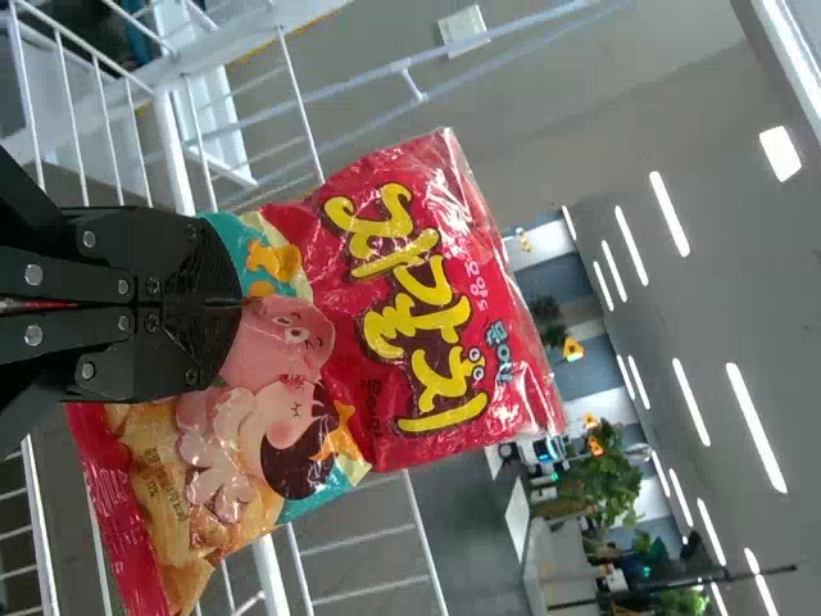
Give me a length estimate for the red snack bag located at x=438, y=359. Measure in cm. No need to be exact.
14cm.
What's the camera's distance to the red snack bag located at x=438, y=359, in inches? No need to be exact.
9in.
